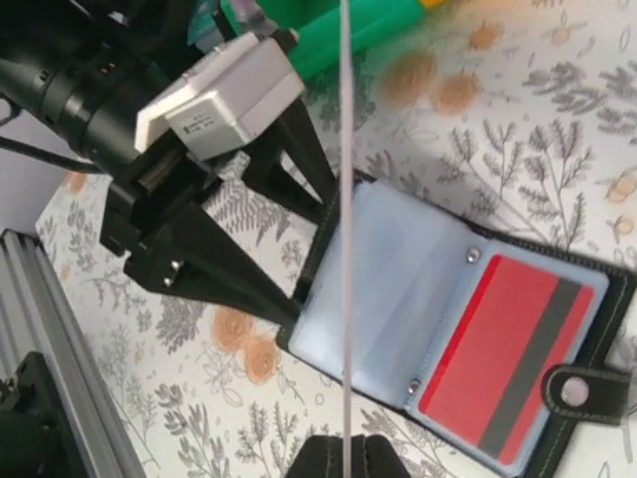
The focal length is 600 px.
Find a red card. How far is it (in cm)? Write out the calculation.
Location: (522, 322)
Opposite edges: (464, 439), (547, 270)
Size in the image = √((547 - 464)² + (439 - 270)²) = 188 px
Physical size ≈ 8.6 cm
Distance = focal length · physical size / size in the image = 600 · 8.6 / 188 = 27.4 cm
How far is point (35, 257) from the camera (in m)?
0.642
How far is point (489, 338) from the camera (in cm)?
27.8
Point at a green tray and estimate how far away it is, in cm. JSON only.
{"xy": [302, 6], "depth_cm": 45.8}
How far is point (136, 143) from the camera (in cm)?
25.8
